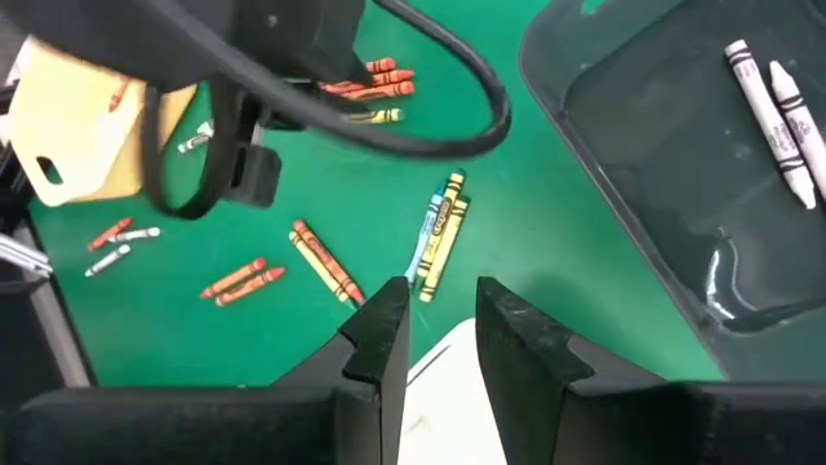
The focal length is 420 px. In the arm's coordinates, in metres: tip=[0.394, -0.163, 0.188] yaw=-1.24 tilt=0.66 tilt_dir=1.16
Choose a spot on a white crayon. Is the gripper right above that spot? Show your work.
White crayon: at (772, 124)
Where the gripper would land: (570, 275)
Error right in the picture ≈ 0.101 m
Error up in the picture ≈ 0.078 m
Picture right, in the arm's axes = (cos(yaw), sin(yaw)) = (cos(-1.24), sin(-1.24)) = (0.325, -0.946)
Picture up, in the arm's axes = (-sin(yaw), cos(yaw)) = (0.946, 0.325)
Move = error right * picture right + error up * picture up = 0.101 * (0.325, -0.946) + 0.078 * (0.946, 0.325) = (0.107, -0.070) m
New position = tip + move = (0.394, -0.163) + (0.107, -0.070) = (0.501, -0.233) m
Distance to move = sqrt(0.107^2 + (-0.070)^2) = 0.128 m
Lined up (within 0.02 m)? 0.128 >= 0.02, so no
